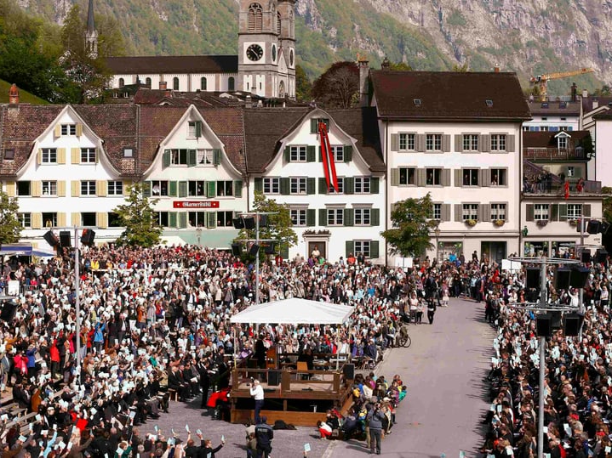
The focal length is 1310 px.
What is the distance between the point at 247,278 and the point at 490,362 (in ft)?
47.4

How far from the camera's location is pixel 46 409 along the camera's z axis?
3295cm

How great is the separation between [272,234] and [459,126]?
51.7 feet

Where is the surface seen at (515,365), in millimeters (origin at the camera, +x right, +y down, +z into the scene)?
(6270, 4104, 39306)

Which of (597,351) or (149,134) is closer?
(597,351)

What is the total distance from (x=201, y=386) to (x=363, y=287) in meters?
17.3

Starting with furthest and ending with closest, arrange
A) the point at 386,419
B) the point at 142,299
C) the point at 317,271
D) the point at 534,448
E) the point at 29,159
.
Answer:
the point at 29,159 → the point at 317,271 → the point at 142,299 → the point at 386,419 → the point at 534,448

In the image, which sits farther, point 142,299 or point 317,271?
point 317,271

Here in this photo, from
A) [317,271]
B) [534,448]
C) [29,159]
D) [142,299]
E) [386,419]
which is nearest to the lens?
[534,448]

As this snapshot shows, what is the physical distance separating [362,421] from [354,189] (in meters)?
43.6

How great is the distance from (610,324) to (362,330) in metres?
8.85

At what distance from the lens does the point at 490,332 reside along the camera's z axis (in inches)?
2081

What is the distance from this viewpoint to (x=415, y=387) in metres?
42.2

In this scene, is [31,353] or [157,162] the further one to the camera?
[157,162]

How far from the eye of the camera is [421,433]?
35.7 m

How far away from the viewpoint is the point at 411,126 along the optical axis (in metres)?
79.2

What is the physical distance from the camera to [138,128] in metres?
79.8

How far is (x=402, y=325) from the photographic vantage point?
50929 mm

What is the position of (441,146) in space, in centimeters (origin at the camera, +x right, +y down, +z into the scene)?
(820, -500, 7943)

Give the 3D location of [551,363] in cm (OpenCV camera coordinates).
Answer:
(726, 398, 3888)

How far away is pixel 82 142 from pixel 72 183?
8.37 feet

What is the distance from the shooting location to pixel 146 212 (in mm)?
73200

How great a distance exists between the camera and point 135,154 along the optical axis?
78.4 meters
